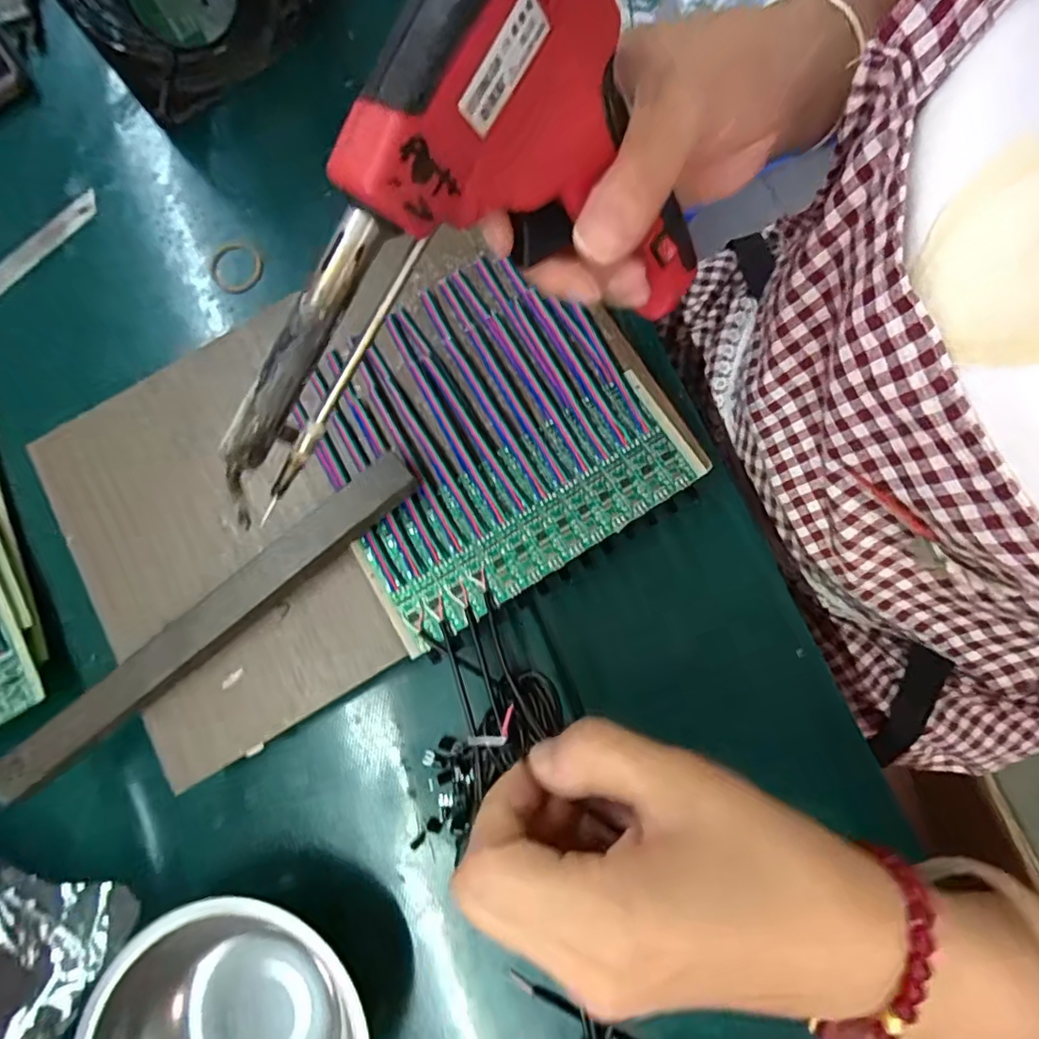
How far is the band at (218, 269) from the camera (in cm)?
35.9
